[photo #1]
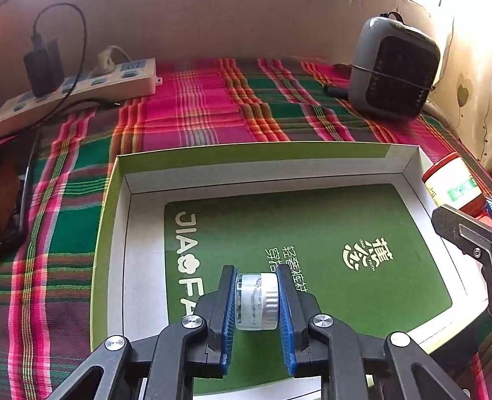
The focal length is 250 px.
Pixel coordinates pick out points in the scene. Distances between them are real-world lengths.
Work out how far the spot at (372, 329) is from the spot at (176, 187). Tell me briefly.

About 0.153 meters apart.

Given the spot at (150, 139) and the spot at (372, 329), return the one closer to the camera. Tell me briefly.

The spot at (372, 329).

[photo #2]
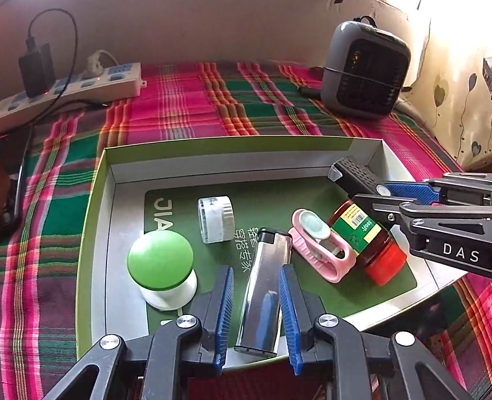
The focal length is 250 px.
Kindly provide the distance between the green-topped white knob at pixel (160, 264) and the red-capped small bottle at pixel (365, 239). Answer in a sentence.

It comes to 0.118 meters.

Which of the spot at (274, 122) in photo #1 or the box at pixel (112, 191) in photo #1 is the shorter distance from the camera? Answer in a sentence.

Pretty sure it's the box at pixel (112, 191) in photo #1.

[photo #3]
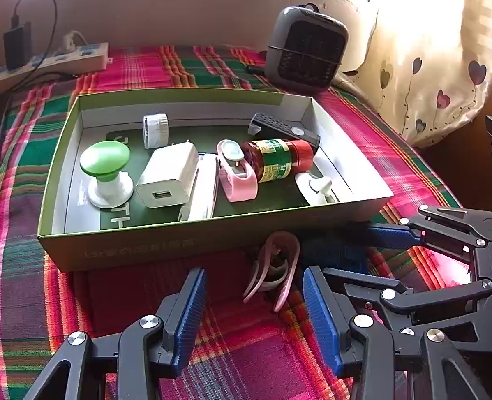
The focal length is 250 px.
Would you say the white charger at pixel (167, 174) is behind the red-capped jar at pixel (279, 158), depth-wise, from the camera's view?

Nope

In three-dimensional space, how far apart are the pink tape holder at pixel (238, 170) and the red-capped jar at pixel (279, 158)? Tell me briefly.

About 0.031 meters.

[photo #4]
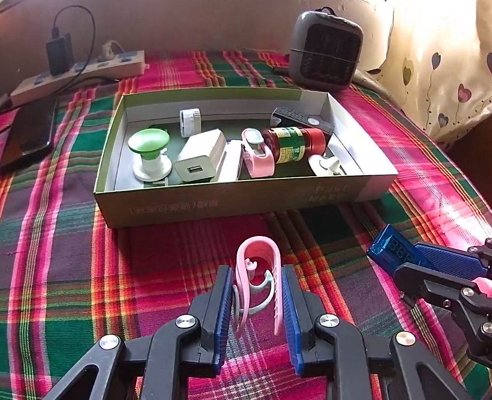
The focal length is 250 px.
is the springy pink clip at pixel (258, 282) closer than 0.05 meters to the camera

Nope

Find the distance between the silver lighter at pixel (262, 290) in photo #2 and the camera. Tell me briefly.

0.126 meters.

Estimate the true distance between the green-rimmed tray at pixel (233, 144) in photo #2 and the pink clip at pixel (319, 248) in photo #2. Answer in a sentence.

They're about 0.097 meters apart.

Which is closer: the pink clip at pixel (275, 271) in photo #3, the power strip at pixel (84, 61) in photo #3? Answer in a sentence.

The pink clip is in front.

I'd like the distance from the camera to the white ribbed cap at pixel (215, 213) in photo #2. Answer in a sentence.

It's 0.142 meters away.

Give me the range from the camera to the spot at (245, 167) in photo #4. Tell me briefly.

Approximately 0.219 meters.

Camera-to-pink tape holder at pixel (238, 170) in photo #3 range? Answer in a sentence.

The pink tape holder at pixel (238, 170) in photo #3 sits about 0.177 meters away.

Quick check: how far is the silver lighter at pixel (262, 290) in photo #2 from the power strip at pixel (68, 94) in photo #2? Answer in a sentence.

My estimate is 0.317 meters.

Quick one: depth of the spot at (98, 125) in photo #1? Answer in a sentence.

The camera is 0.221 meters from the spot at (98, 125) in photo #1.

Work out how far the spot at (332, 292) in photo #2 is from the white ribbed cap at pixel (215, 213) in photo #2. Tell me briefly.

Close to 0.087 meters.

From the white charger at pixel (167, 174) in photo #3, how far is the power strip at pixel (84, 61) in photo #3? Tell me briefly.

Estimated: 0.282 meters.

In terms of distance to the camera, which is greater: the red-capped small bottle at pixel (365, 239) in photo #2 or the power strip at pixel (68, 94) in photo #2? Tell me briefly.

Looks like the power strip.

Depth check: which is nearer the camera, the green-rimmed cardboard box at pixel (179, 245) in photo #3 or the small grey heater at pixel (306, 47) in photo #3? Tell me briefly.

The green-rimmed cardboard box.

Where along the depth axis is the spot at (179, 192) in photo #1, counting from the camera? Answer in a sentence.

I'd estimate 0.170 meters.

